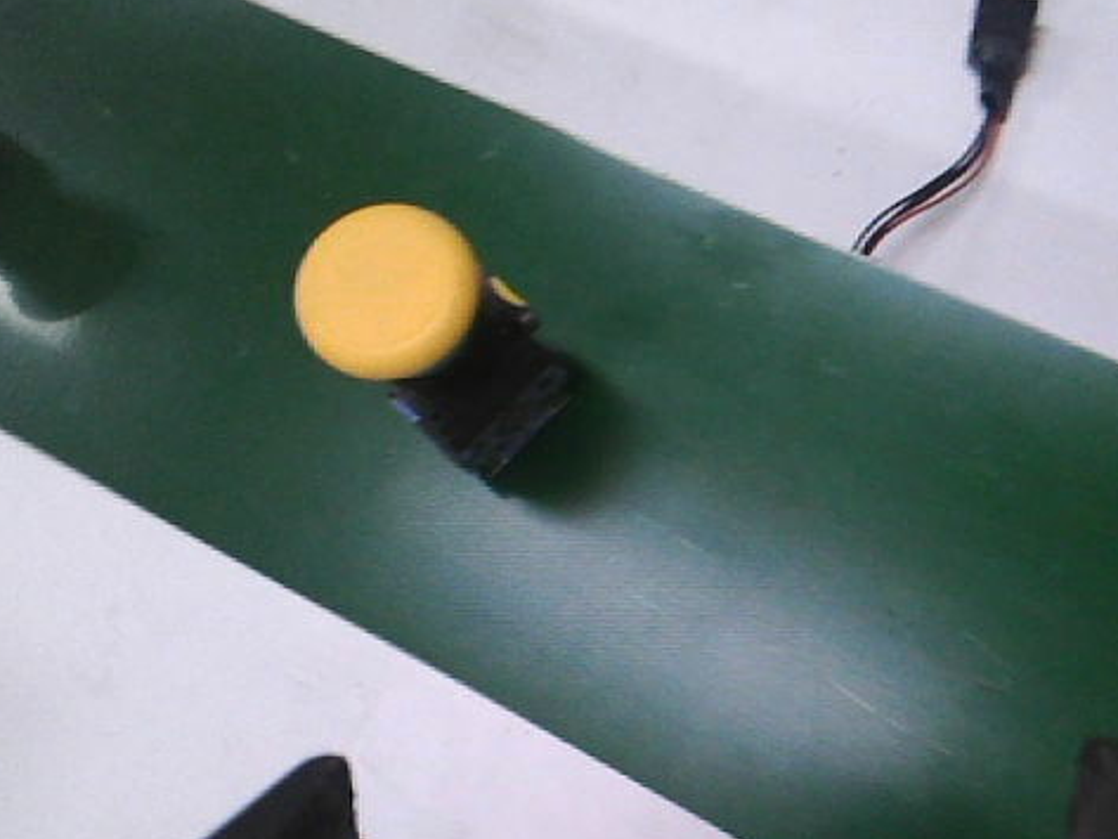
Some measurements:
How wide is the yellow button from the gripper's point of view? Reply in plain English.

The yellow button is approximately 3.6 cm in width.

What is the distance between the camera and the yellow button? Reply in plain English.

The distance between the lens and the yellow button is 22.6 cm.

